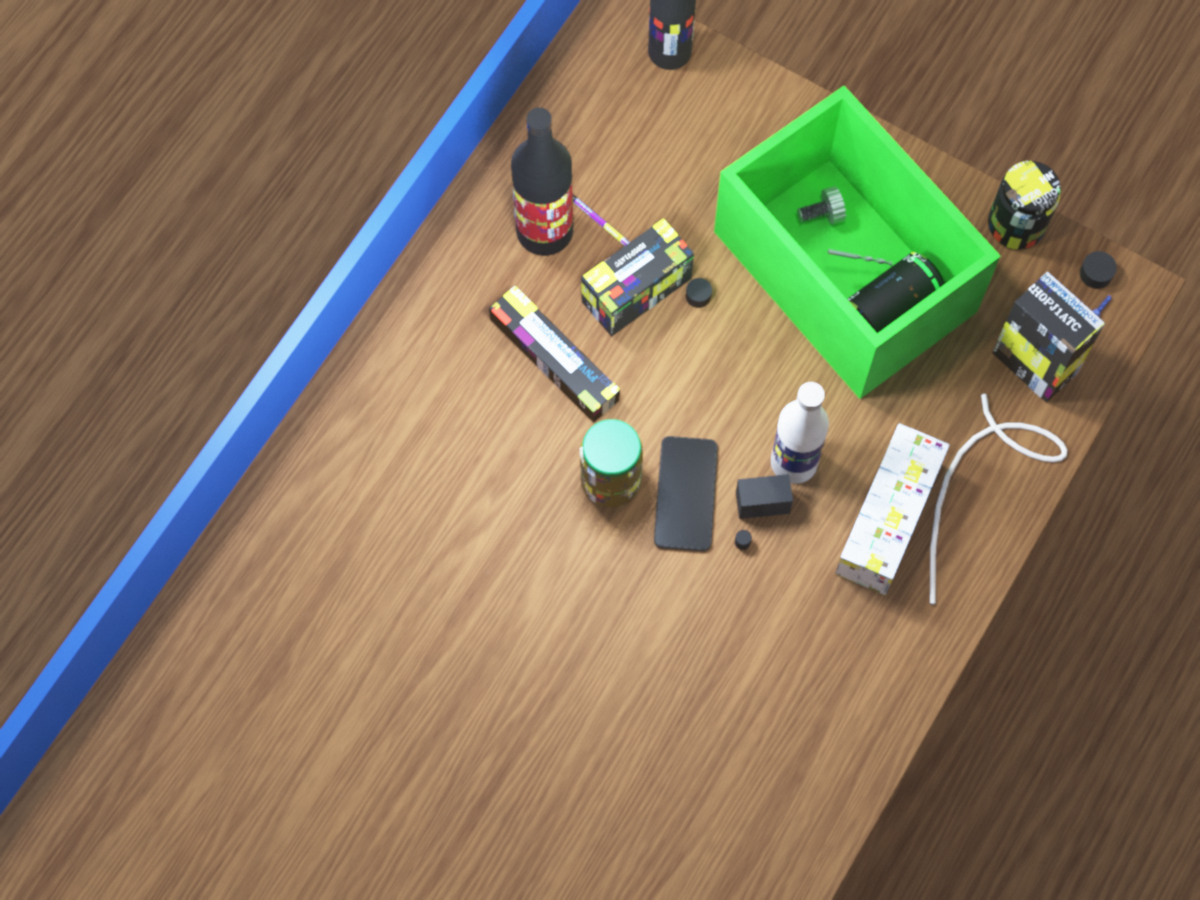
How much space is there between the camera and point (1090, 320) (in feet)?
8.605

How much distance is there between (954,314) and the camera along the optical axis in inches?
107.57

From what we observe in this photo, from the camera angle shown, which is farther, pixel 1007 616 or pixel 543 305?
pixel 1007 616

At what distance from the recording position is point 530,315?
2.760 m

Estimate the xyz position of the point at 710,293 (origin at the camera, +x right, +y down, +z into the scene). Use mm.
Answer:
(143, -203, 2791)

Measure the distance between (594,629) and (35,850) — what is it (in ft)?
2.358

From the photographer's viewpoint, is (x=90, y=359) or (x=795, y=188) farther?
(x=90, y=359)

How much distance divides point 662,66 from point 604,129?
12.2 centimetres

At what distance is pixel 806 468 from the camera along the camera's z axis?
8.775 ft

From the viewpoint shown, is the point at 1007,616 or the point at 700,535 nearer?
the point at 700,535

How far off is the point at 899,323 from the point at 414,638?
708 millimetres

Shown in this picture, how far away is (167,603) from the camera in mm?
2668

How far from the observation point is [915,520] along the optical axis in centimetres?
263.2

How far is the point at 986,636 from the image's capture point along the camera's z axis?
3.359m

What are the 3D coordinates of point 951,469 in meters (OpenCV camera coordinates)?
(0.445, 0.025, 2.723)

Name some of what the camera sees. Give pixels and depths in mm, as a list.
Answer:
- bolt [825,207]: 2820 mm

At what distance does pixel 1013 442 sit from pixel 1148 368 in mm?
872

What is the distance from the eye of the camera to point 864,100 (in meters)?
3.686
